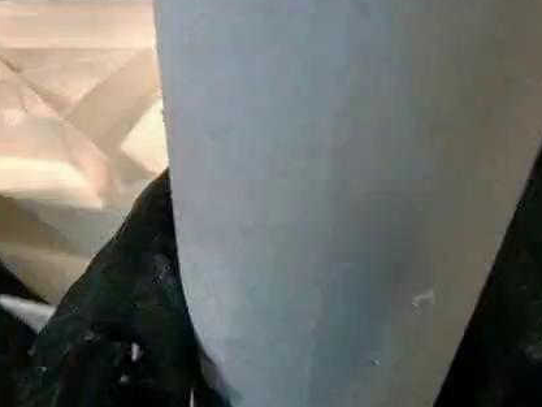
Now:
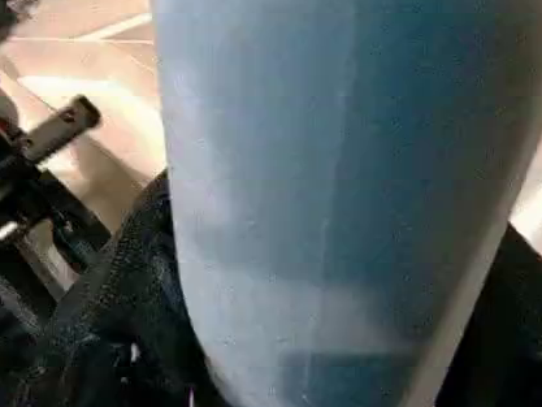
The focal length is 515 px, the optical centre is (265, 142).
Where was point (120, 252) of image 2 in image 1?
on the gripper
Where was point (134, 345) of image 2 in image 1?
on the gripper
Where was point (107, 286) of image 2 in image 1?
on the gripper
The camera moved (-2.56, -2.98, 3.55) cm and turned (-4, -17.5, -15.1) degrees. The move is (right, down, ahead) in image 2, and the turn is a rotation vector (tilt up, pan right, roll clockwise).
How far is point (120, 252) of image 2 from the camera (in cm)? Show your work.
In image 1: it moves with the camera, so can't triangulate
Depth ≈ 7.3 cm
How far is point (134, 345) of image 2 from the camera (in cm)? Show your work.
In image 1: it moves with the camera, so can't triangulate
Depth ≈ 6.2 cm
